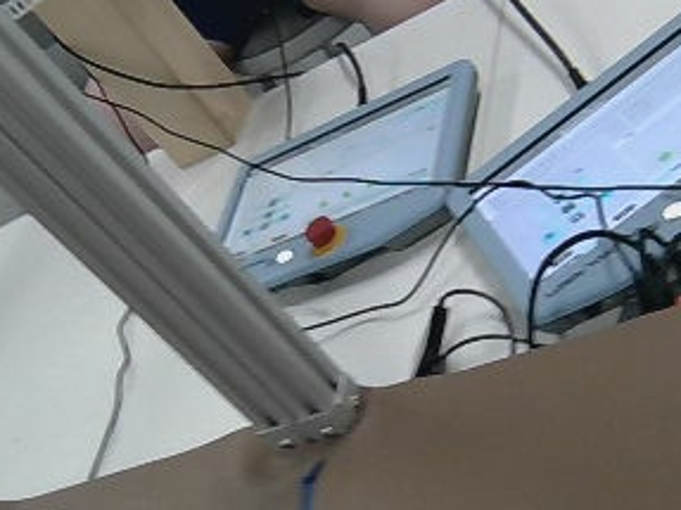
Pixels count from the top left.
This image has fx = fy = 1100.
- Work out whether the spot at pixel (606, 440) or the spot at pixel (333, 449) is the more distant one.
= spot at pixel (333, 449)
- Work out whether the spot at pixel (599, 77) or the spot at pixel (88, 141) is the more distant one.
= spot at pixel (599, 77)
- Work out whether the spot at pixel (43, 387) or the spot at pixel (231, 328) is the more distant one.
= spot at pixel (43, 387)
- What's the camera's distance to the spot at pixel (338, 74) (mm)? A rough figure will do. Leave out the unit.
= 1307
